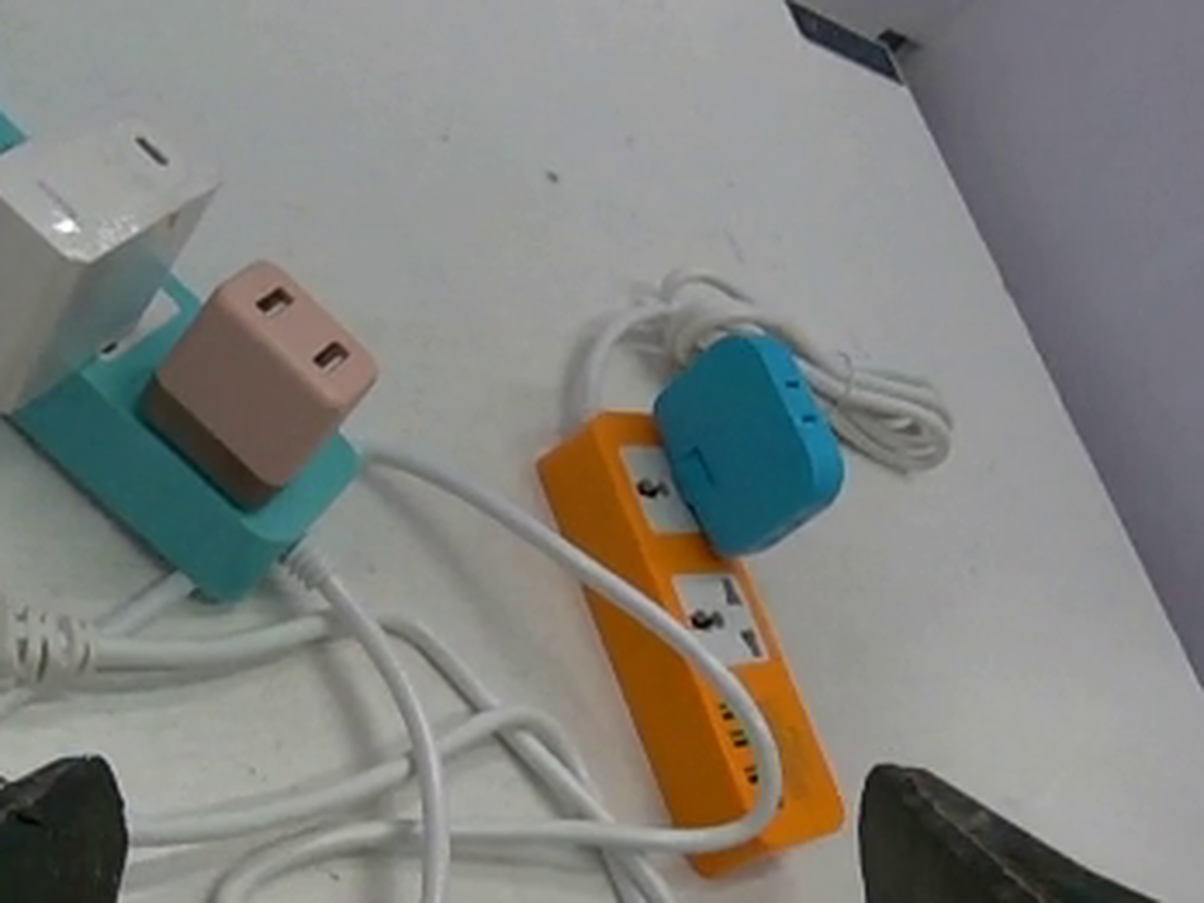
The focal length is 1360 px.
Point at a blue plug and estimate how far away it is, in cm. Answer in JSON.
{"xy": [755, 458], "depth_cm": 44.1}
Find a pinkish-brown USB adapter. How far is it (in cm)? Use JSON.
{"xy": [264, 378], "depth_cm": 31.4}
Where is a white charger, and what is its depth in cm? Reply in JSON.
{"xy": [70, 230], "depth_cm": 27.7}
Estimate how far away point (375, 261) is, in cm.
47.5
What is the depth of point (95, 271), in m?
0.28
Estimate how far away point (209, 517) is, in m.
0.34
